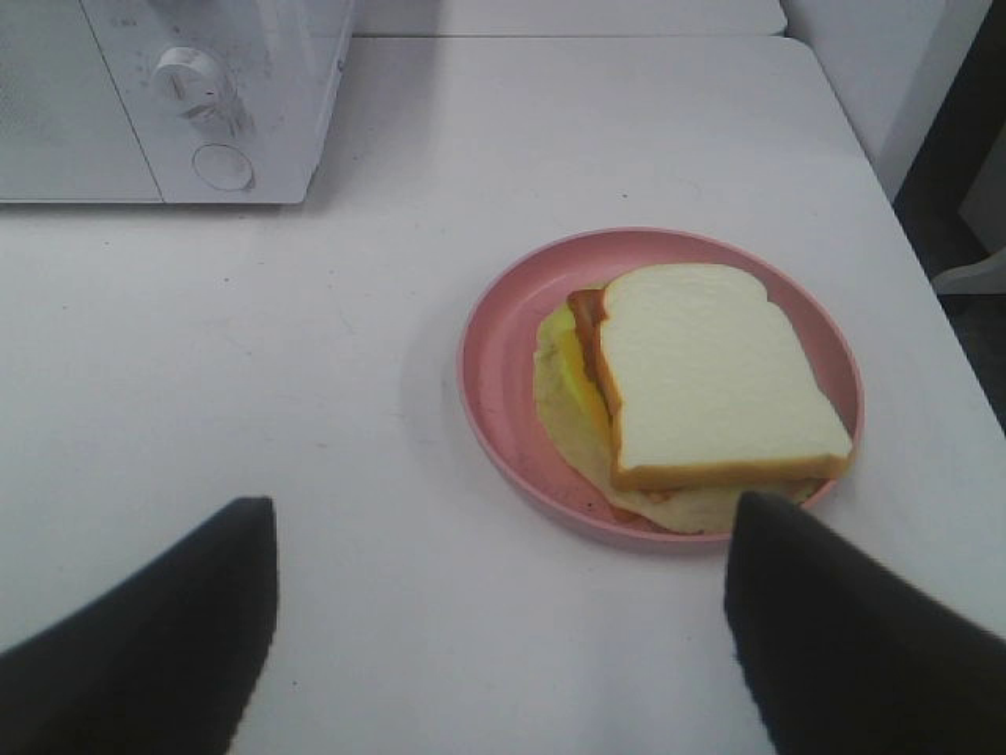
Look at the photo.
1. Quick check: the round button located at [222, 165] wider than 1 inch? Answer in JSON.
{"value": true}
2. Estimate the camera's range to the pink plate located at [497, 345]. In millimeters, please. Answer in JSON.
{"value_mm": 447}
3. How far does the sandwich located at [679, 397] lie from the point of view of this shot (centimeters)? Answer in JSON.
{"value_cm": 37.8}
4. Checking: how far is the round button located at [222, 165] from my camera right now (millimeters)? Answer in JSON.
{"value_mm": 498}
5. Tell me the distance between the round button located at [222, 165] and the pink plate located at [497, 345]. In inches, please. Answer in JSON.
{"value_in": 8.4}
